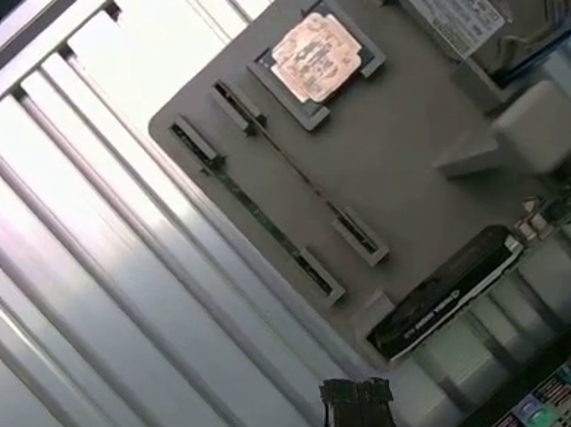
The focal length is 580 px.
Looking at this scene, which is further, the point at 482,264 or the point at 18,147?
the point at 18,147

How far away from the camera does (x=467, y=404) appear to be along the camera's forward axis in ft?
1.195

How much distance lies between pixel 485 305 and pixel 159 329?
211 millimetres

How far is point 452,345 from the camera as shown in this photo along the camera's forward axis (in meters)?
0.365

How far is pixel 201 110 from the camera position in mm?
365

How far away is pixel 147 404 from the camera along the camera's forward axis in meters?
0.377

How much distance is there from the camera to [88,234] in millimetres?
378

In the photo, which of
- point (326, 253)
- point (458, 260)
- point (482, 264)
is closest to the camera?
point (482, 264)

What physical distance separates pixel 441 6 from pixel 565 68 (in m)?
0.115

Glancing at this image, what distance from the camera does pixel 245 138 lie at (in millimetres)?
363

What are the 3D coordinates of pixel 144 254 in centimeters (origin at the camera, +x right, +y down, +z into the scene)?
(-8.9, 2.6, 37.6)

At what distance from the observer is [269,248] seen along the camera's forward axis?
14.29 inches

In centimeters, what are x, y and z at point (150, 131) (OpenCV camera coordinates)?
(-8.4, -5.1, 36.8)

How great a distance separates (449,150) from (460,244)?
59 mm

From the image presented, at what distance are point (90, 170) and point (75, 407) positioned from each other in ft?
0.502

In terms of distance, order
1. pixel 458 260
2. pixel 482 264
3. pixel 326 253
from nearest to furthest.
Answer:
pixel 482 264 → pixel 458 260 → pixel 326 253

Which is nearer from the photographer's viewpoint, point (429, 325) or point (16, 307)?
point (429, 325)

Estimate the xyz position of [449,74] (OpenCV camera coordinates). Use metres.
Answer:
(0.102, -0.086, 0.352)

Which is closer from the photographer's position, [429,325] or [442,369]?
[429,325]

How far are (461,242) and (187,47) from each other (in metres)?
0.213

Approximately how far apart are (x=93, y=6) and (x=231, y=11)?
0.088 m

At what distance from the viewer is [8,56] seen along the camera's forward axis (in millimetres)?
380

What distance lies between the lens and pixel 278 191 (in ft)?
1.186
